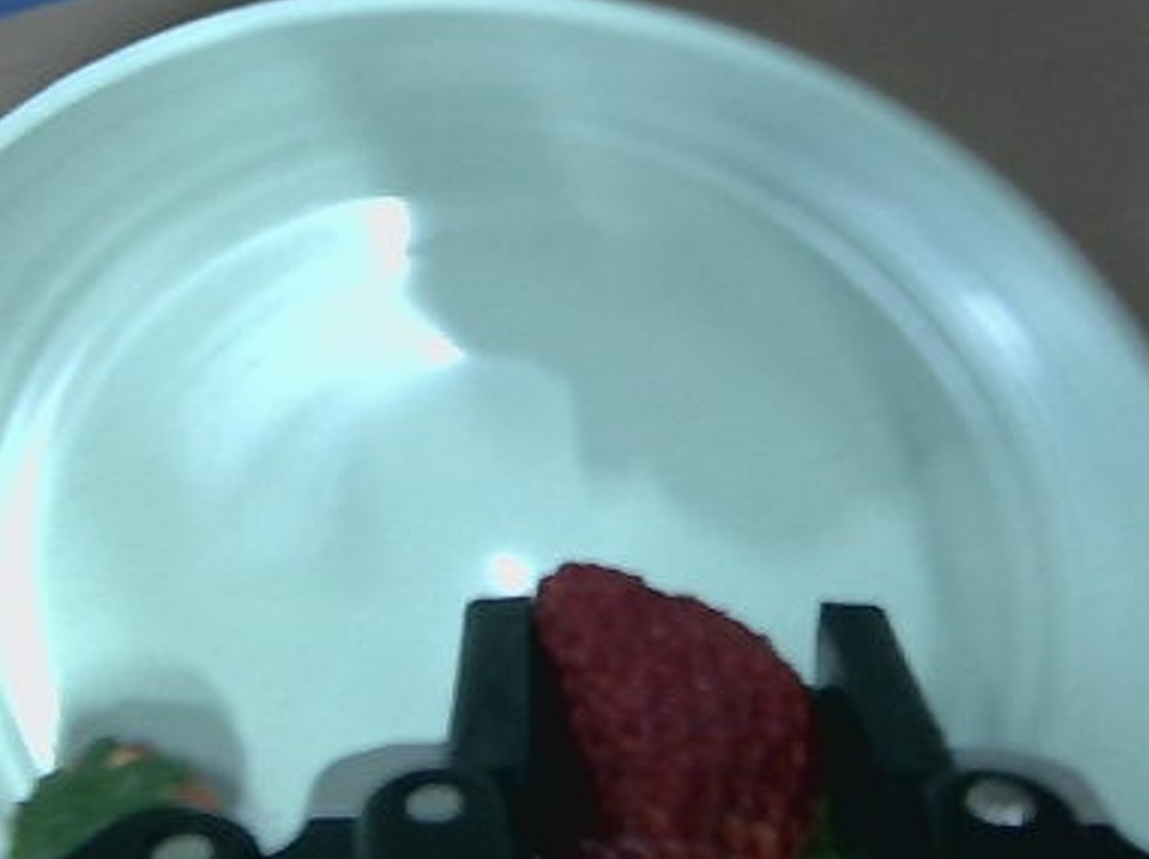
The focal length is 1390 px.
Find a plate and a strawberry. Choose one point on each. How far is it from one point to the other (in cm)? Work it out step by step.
Plate: at (354, 308), depth ≈ 20.0 cm
Strawberry: at (695, 845), depth ≈ 13.0 cm
Gap in the image plane ≈ 6.2 cm
Depth gap = 20.0 − 13.0 = 7.0 cm
Distance = √(gap in the image plane² + depth gap²) = √(6.2² + 7.0²) = 9.4 cm
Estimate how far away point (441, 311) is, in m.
0.199
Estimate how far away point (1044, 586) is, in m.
0.200
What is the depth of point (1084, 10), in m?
0.188
